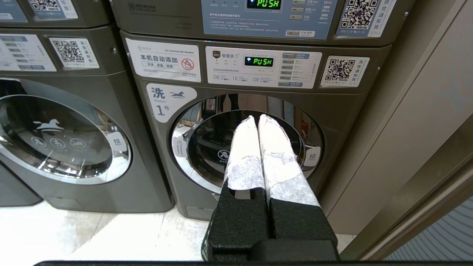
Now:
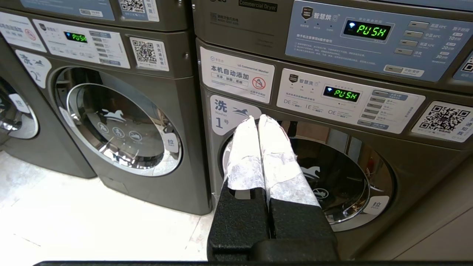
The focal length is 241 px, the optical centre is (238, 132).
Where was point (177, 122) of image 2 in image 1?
[120, 119]
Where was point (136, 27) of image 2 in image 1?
[54, 26]
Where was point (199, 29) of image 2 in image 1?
[120, 20]
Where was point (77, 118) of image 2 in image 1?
[2, 138]
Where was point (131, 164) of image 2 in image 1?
[78, 175]
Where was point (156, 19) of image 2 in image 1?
[75, 16]
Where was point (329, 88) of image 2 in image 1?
[248, 58]
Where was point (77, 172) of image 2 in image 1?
[17, 201]
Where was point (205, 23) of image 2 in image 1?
[125, 14]
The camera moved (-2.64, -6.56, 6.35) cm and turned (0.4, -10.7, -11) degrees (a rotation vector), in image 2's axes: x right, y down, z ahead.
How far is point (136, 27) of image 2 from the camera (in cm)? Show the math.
Match in image 1: (54, 26)
Lens distortion: small
Corrected for the turn = (54, 26) rotated by (-0.4, 10.7, 11) degrees = (137, 13)
Disparity in y = 13 - 27 = -14 px
Pixels from centre = 13 - 132 = -119 px
Depth = (focal length · move down - pixels from centre · move ahead) / disparity = (241 · (-6.56) - (-119) · 6.35) / (-14) = (-1580.96 - (-755.65)) / (-14) = -825.31 / (-14) = 59.0 cm
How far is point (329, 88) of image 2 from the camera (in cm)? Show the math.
Match in image 1: (248, 58)
Lens distortion: small
Corrected for the turn = (248, 58) rotated by (-0.4, 10.7, 11) degrees = (308, 65)
Disparity in y = 65 - 88 = -23 px
Pixels from centre = 65 - 132 = -67 px
Depth = (focal length · move down - pixels from centre · move ahead) / disparity = (241 · (-6.56) - (-67) · 6.35) / (-23) = (-1580.96 - (-425.45)) / (-23) = -1155.51 / (-23) = 50.2 cm
